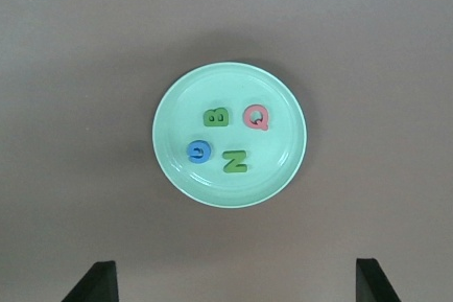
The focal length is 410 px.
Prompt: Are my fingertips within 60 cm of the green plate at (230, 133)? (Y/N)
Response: Y.

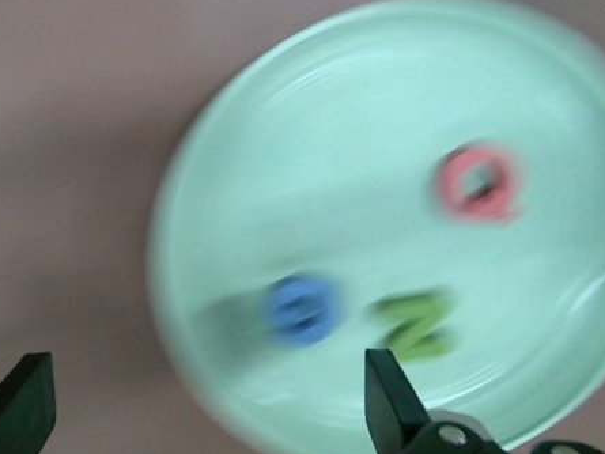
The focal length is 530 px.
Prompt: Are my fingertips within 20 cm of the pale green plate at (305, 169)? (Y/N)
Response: Y.

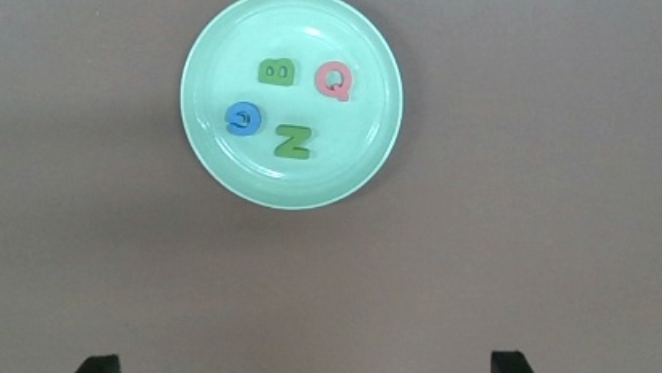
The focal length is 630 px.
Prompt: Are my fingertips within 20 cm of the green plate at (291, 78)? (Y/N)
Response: N.

